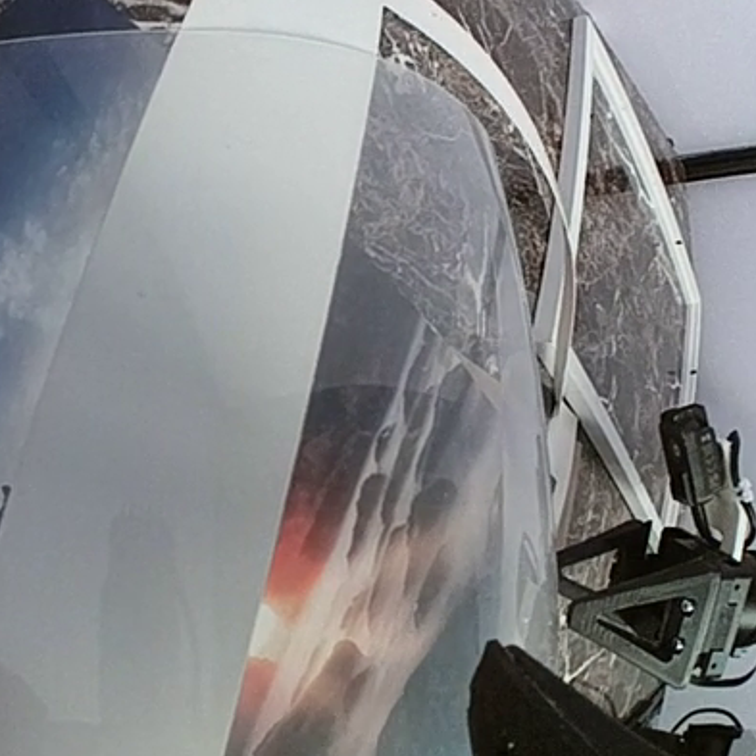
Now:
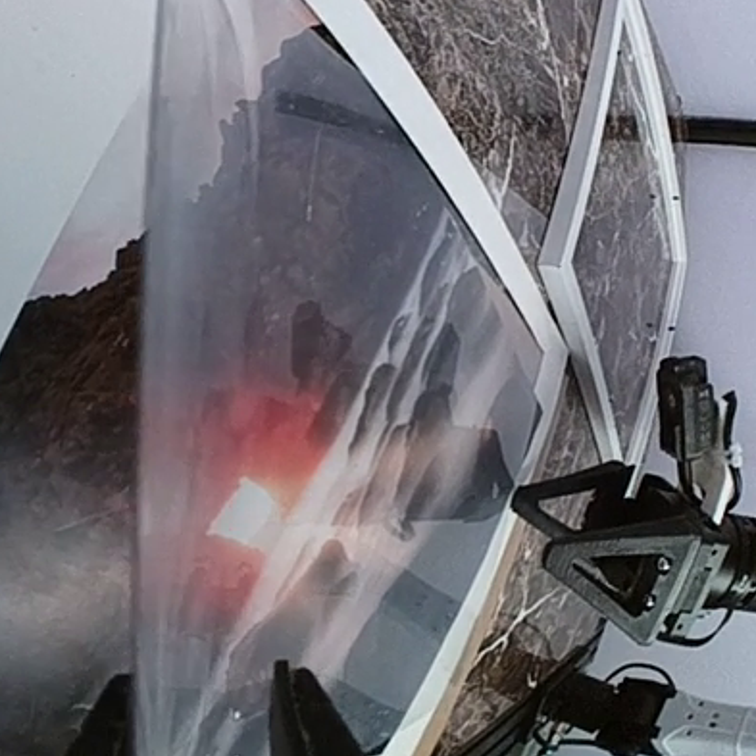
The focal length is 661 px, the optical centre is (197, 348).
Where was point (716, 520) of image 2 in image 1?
[736, 557]
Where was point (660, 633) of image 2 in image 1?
[693, 676]
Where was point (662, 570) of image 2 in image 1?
[686, 612]
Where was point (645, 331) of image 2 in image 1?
[666, 380]
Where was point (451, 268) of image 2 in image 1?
[433, 371]
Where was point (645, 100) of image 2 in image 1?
[631, 153]
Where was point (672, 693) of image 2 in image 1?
[738, 733]
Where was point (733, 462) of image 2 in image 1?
[745, 498]
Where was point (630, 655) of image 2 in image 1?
[693, 702]
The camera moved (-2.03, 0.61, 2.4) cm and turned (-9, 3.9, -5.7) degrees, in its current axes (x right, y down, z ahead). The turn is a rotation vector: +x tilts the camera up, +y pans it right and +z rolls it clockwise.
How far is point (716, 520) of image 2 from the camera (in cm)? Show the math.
In image 1: (736, 557)
Lens distortion: too large to triangulate
Depth ≈ 27.3 cm
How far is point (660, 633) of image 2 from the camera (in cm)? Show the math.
In image 1: (693, 676)
Lens distortion: too large to triangulate
Depth ≈ 27.1 cm
